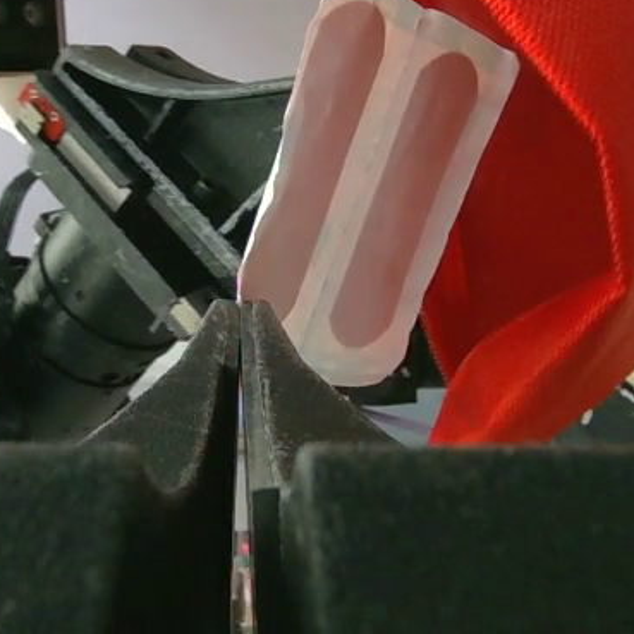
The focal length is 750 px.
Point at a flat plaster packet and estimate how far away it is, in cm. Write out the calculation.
Position in the image: (384, 170)
Endpoints: (280, 147), (454, 217)
Apparent size = √((454 - 280)² + (217 - 147)²) = 188 px
Actual size ≈ 3.8 cm
Distance = focal length × actual size / apparent size = 750 × 3.8 / 188 = 15.2 cm
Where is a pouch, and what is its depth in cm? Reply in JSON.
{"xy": [607, 67], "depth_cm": 10.8}
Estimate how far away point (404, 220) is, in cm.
14.8
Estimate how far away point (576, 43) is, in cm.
10.7
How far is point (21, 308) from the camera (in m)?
0.259
